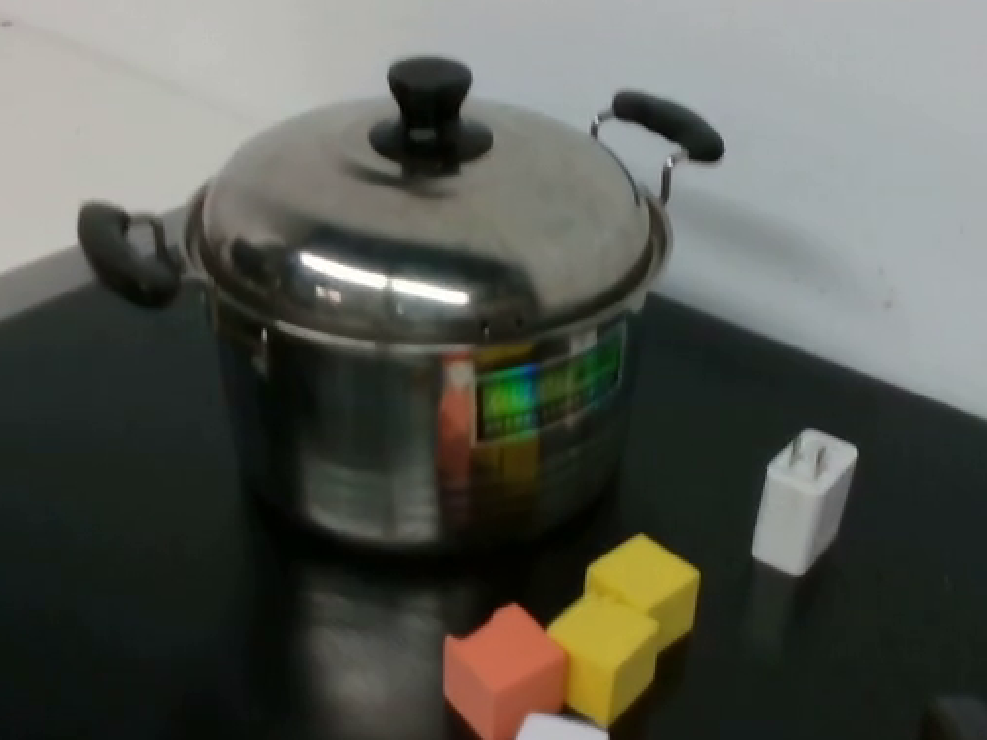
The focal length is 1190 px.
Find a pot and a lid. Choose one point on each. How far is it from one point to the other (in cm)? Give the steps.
Pot: at (424, 269), depth: about 47.4 cm
Lid: at (428, 216), depth: about 48.6 cm
Offset across the image: about 2.4 cm
Depth offset = 48.6 - 47.4 = 1.2 cm
Distance = sqrt(offset across the image^2 + depth offset^2) = sqrt(2.4^2 + 1.2^2) = 2.7 cm
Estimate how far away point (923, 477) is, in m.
0.641
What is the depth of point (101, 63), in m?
1.108
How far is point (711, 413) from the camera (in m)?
0.680
